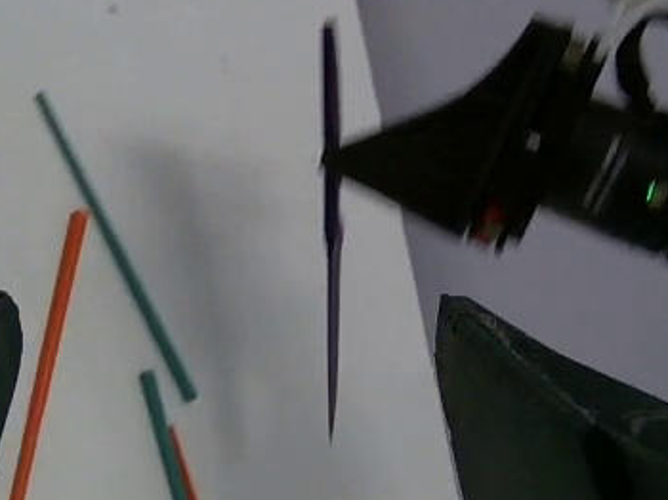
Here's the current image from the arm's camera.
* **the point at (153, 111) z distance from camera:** 18 in
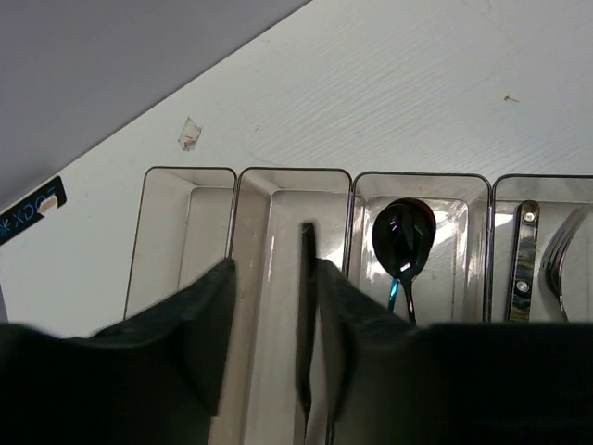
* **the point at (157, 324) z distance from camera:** 3 in
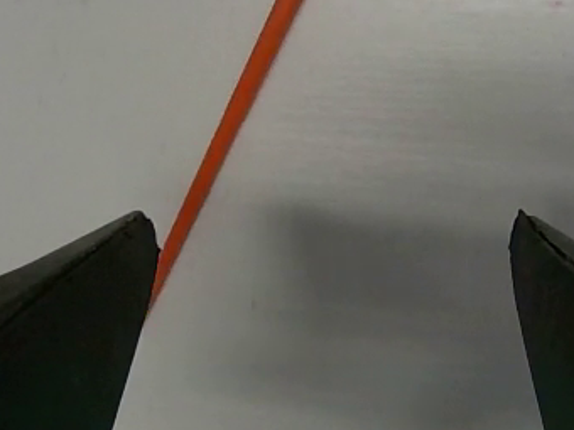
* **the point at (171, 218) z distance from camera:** 9 in
